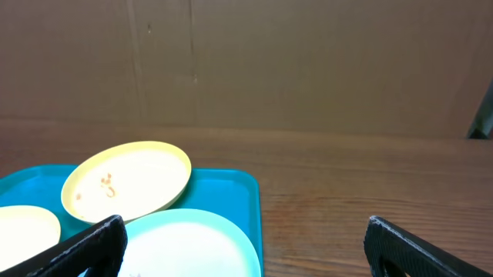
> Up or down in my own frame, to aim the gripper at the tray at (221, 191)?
Down
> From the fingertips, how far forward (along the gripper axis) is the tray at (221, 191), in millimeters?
About 255 millimeters
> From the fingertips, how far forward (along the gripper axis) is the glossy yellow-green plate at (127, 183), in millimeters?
About 263 millimeters
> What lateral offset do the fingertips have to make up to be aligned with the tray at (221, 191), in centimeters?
3.8 centimeters to the left
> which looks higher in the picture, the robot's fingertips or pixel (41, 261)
The robot's fingertips
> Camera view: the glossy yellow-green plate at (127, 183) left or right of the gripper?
Left
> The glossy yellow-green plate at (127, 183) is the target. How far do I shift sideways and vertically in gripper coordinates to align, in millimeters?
192 millimeters to the left, then 165 millimeters down
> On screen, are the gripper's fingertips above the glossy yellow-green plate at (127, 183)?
No
